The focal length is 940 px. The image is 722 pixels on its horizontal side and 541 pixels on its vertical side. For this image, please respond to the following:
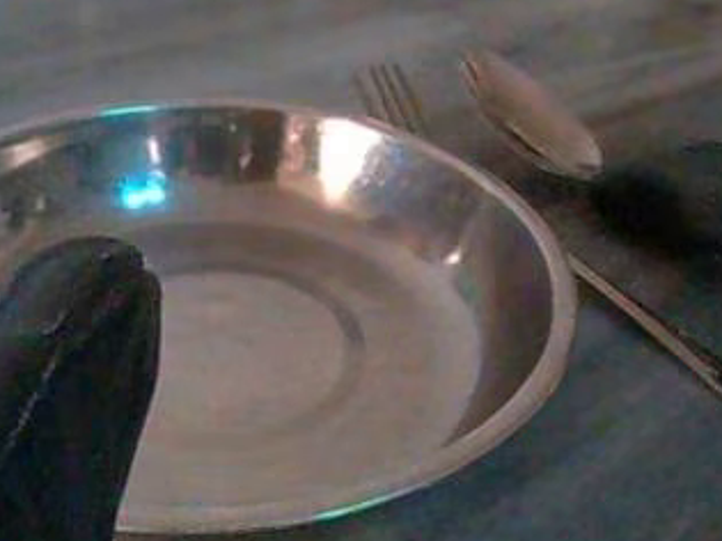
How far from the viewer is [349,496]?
0.507 ft

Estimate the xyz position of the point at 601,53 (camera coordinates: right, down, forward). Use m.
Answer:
(0.110, -0.099, 0.422)

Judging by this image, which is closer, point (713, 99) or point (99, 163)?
point (99, 163)

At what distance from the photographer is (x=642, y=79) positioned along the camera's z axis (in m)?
0.40

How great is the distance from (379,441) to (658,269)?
113 millimetres

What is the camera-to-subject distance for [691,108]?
0.38m

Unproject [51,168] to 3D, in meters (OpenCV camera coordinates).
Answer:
(-0.079, -0.026, 0.241)

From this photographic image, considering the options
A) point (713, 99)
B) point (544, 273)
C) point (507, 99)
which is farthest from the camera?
point (713, 99)

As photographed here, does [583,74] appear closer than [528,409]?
No

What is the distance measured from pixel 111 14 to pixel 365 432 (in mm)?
270

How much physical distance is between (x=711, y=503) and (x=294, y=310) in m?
0.11

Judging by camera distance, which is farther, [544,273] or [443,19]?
[443,19]

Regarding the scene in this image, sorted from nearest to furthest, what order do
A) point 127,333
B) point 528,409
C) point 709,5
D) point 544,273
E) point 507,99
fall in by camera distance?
point 127,333 < point 528,409 < point 544,273 < point 507,99 < point 709,5

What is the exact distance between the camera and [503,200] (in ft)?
0.80

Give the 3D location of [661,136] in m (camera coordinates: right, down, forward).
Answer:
(0.115, -0.051, 0.351)

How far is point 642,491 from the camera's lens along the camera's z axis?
0.20 meters

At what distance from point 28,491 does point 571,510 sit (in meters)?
0.15

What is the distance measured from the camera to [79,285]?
0.09 metres

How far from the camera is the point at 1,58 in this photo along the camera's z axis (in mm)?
361

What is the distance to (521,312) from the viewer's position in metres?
0.23

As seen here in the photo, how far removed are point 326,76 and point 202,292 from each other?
0.511 feet

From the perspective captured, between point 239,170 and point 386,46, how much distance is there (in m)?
0.16

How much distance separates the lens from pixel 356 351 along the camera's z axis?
0.752ft
